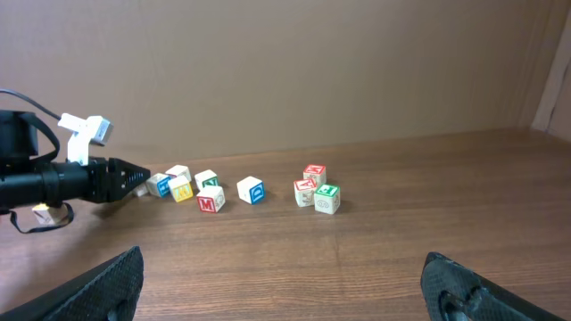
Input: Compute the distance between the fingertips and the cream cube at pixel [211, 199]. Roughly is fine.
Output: 14 inches
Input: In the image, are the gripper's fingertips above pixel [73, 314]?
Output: yes
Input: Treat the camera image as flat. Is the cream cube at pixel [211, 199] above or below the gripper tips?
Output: above
